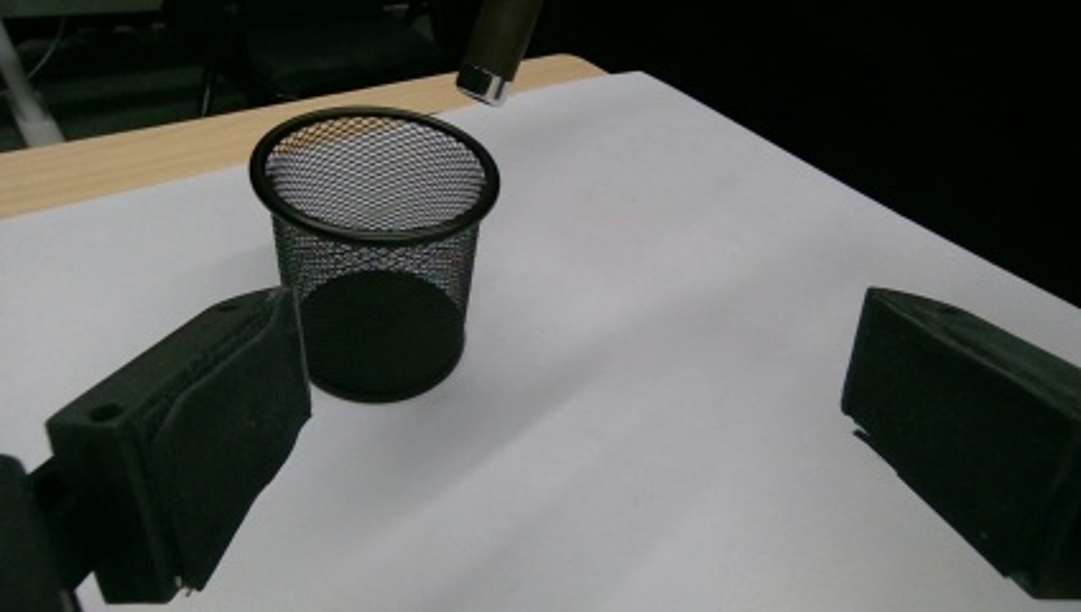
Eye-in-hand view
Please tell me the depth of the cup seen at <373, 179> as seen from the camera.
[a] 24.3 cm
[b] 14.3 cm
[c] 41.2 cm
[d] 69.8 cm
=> a
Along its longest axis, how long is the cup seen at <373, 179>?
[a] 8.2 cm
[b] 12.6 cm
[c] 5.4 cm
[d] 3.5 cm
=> b
